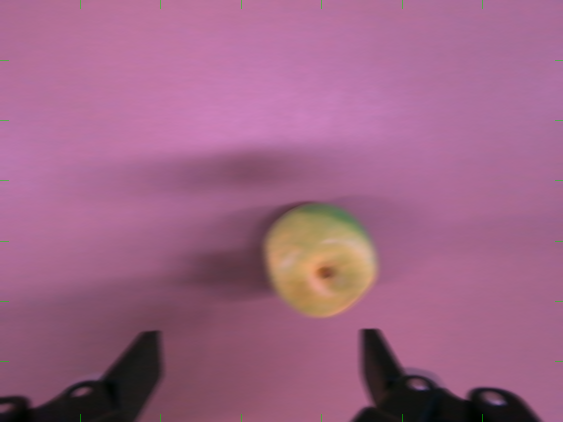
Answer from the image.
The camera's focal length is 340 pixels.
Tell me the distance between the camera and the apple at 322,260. 22.6cm
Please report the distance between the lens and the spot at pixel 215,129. 27.1cm
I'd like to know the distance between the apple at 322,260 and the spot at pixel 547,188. 21.4cm
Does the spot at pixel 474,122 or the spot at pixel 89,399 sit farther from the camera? The spot at pixel 474,122
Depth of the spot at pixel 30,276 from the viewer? 29.0cm
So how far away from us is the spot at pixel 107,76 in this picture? 26.1cm
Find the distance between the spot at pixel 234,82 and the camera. 26.4cm
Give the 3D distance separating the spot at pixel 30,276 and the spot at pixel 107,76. 18.3cm
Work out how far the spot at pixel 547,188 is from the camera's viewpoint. 28.7cm
